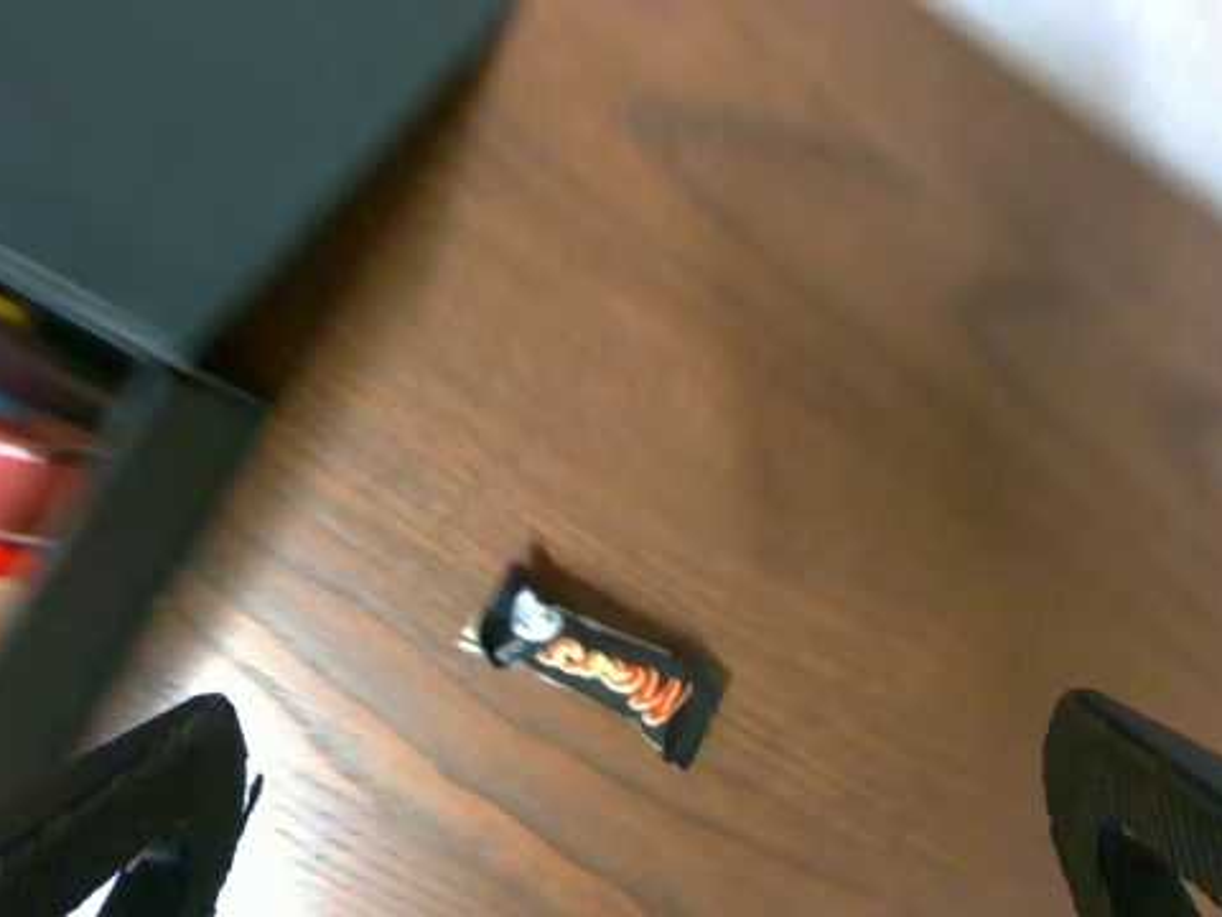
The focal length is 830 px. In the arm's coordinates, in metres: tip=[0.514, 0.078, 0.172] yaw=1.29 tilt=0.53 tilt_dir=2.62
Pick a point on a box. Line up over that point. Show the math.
Box: at (118, 149)
Going straight down, the gripper lands at: (559, 612)
Offset right in the image ~ -0.116 m
Offset up in the image ~ 0.121 m
Image right, in the arm's axes = (cos(yaw), sin(yaw)) = (cos(1.29), sin(1.29)) = (0.277, 0.961)
Image up, in the arm's axes = (-sin(yaw), cos(yaw)) = (-0.961, 0.277)
Move = offset right * image right + offset up * image up = -0.116 * (0.277, 0.961) + 0.121 * (-0.961, 0.277) = (-0.148, -0.078) m
Goal = tip + move = (0.514, 0.078) + (-0.148, -0.078) = (0.366, 0.000) m
Length of the move = sqrt((-0.148)**2 + (-0.078)**2) = 0.167 m
Lined up to begin with (within 0.02 m)? 0.167 >= 0.02, so no
